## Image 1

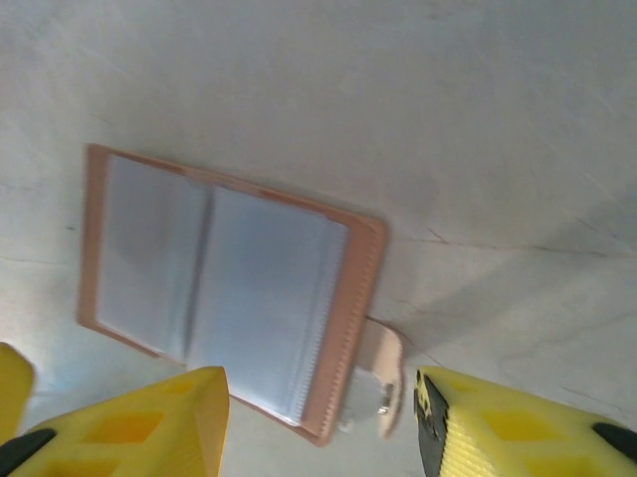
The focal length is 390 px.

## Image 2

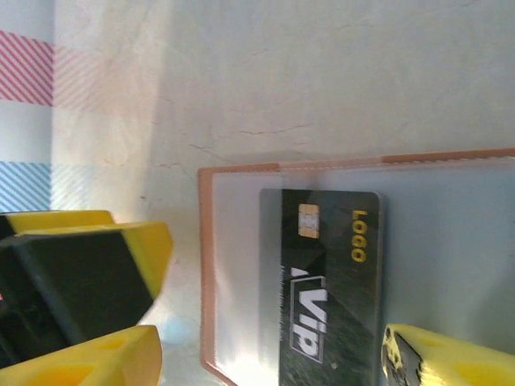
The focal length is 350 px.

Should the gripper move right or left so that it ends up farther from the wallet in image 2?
left
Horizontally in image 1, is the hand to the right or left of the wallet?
right
